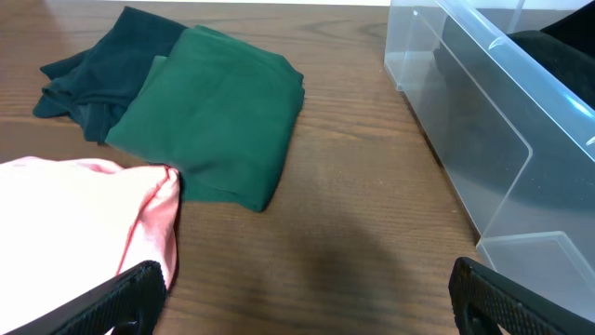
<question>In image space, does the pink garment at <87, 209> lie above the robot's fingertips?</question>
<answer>yes</answer>
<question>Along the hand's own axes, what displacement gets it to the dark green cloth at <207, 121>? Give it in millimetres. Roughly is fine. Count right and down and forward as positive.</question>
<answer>[-72, -1, 160]</answer>
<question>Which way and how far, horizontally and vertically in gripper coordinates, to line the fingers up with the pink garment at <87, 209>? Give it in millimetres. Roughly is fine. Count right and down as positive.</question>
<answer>[-142, 41]</answer>
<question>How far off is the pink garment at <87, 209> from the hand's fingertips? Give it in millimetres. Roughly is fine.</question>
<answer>177</answer>
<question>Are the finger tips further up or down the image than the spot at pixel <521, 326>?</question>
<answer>up</answer>
